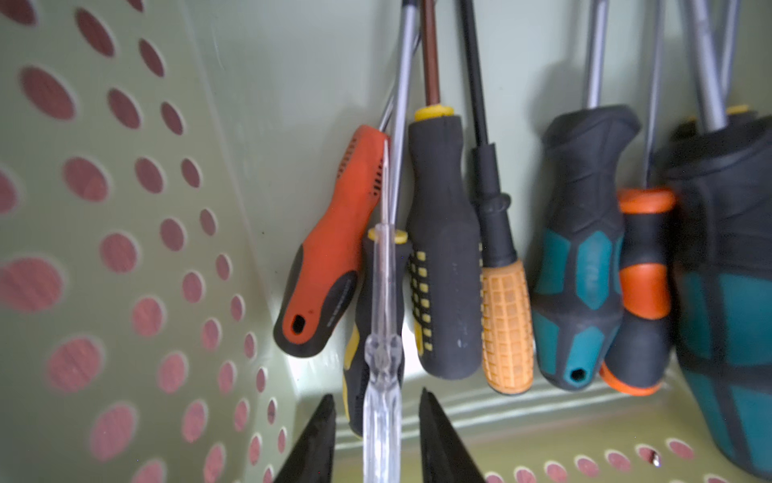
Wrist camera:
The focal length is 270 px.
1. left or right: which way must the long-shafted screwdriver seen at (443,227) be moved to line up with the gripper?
Left
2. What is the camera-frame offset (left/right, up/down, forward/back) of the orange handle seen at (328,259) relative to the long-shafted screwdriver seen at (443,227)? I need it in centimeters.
Left by 4.2 cm, down by 1.1 cm and forward by 0.2 cm
